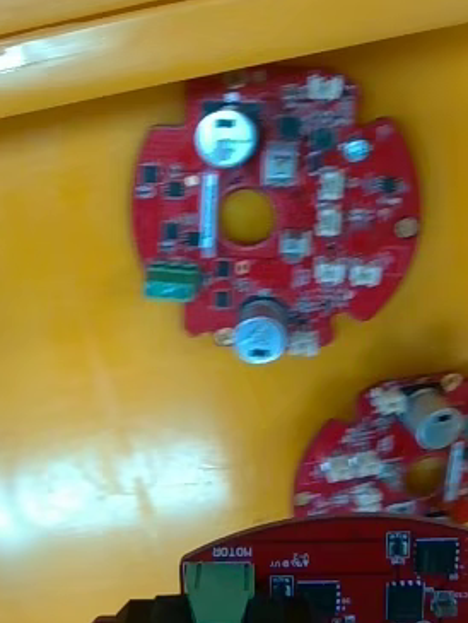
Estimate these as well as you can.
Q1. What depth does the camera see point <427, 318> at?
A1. That's 239mm.

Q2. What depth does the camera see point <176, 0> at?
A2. That's 133mm.

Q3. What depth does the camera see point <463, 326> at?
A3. That's 241mm.

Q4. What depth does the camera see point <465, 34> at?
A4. That's 200mm.

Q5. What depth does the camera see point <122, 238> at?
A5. That's 220mm.

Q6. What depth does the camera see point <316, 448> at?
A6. That's 242mm.

